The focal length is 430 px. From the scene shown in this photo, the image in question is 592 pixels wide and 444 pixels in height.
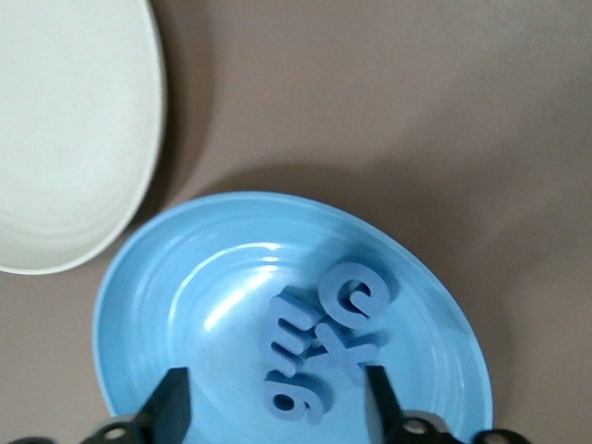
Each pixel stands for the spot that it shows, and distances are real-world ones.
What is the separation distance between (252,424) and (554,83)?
0.722ft

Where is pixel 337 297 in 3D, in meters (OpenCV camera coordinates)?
(0.019, 0.035, 0.194)

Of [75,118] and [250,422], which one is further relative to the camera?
[250,422]

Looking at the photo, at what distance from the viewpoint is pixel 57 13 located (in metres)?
0.202

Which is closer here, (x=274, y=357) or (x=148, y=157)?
(x=148, y=157)

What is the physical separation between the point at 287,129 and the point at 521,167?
0.329 feet

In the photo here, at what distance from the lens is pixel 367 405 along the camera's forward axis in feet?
0.476

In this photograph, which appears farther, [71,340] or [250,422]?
[71,340]

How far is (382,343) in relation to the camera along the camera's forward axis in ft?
0.657

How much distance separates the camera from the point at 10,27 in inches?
8.30

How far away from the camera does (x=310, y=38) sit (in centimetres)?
18.0

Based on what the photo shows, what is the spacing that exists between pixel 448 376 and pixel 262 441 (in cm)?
11.3

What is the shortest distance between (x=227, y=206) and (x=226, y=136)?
40 mm

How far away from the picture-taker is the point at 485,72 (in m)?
0.165

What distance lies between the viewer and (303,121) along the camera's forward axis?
0.190 metres

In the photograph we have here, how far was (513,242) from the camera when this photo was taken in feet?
0.587

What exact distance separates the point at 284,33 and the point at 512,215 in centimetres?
12.4

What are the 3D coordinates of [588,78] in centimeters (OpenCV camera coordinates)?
(11.0, -5.4, 15.6)

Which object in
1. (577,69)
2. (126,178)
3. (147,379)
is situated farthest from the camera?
(147,379)

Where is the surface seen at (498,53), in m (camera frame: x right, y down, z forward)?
(0.078, -0.065, 0.162)

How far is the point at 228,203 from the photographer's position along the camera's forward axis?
179 millimetres

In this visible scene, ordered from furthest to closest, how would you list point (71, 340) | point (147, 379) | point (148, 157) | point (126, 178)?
point (71, 340) → point (147, 379) → point (126, 178) → point (148, 157)

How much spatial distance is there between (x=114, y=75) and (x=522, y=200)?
19.1 cm
